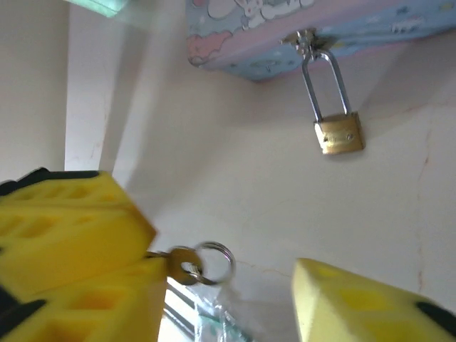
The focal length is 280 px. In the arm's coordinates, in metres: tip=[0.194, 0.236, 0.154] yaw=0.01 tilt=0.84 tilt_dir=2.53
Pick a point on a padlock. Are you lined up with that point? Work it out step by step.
Padlock: pixel (340, 133)
Spot straight below the gripper: (364, 216)
Error right in the picture ≈ -0.010 m
Error up in the picture ≈ 0.058 m
Picture right, in the arm's axes = (cos(yaw), sin(yaw)) = (cos(0.01), sin(0.01)) = (1.000, 0.010)
Picture up, in the arm's axes = (-sin(yaw), cos(yaw)) = (-0.010, 1.000)
Move = error right × picture right + error up × picture up = -0.010 × (1.000, 0.010) + 0.058 × (-0.010, 1.000) = (-0.011, 0.058) m
New position = tip + move = (0.194, 0.236) + (-0.011, 0.058) = (0.183, 0.294) m
Distance to move = √((-0.011)² + 0.058²) = 0.059 m
Lined up (within 0.02 m)? 0.059 ≥ 0.02, so no
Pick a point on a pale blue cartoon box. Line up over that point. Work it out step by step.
Pale blue cartoon box: pixel (285, 25)
Spot straight below the gripper: (364, 216)
Error right in the picture ≈ -0.020 m
Error up in the picture ≈ 0.113 m
Picture right, in the arm's axes = (cos(yaw), sin(yaw)) = (cos(0.01), sin(0.01)) = (1.000, 0.010)
Picture up, in the arm's axes = (-sin(yaw), cos(yaw)) = (-0.010, 1.000)
Move = error right × picture right + error up × picture up = -0.020 × (1.000, 0.010) + 0.113 × (-0.010, 1.000) = (-0.021, 0.113) m
New position = tip + move = (0.194, 0.236) + (-0.021, 0.113) = (0.173, 0.349) m
Distance to move = √((-0.021)² + 0.113²) = 0.115 m
Lined up before the move (within 0.02 m)? 0.115 ≥ 0.02, so no
